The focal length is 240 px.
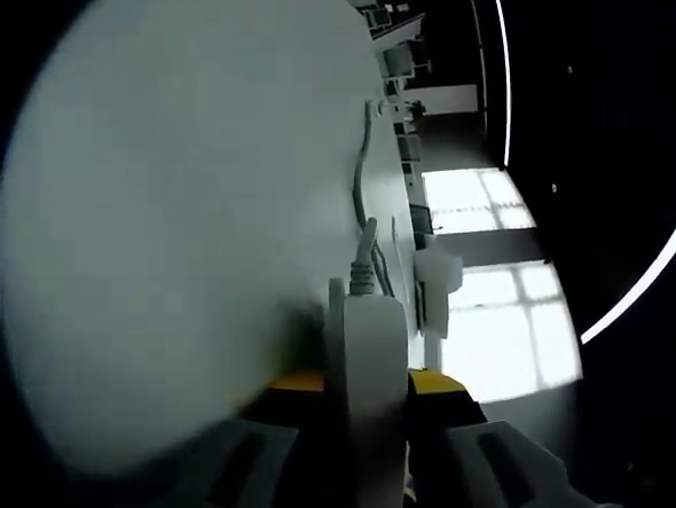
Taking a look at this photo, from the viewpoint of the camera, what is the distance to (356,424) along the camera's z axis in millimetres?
76

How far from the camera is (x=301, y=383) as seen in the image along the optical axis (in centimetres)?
8.7

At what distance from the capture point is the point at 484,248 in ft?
9.81

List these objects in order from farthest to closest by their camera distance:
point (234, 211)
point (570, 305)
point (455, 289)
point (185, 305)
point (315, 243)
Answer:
point (570, 305) → point (455, 289) → point (315, 243) → point (234, 211) → point (185, 305)

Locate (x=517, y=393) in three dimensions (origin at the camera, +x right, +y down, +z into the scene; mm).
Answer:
(1915, 1556, 1754)

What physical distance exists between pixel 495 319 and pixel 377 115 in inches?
113.09

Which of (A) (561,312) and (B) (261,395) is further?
(A) (561,312)

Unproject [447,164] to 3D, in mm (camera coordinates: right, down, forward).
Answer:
(2274, -1920, 4481)

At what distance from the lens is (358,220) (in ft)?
0.76

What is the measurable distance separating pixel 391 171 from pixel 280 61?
515 mm

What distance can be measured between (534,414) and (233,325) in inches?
121.61

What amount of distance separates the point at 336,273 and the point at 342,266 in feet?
0.04

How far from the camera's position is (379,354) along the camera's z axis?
8.2 centimetres

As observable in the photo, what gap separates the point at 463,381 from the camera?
213.6 cm

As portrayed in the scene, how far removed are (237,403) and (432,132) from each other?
22.267 ft

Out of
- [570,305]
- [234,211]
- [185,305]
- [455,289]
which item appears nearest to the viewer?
[185,305]

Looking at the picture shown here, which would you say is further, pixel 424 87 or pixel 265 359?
pixel 424 87

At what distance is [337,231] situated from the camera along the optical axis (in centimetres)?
17.7

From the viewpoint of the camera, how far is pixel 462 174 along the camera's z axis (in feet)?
13.63

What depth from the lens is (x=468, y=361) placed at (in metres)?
2.25

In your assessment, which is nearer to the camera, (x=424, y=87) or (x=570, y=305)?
(x=570, y=305)

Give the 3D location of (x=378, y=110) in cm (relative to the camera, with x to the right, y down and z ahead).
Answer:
(8.4, -32.6, 47.2)

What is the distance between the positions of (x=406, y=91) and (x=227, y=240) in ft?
19.63
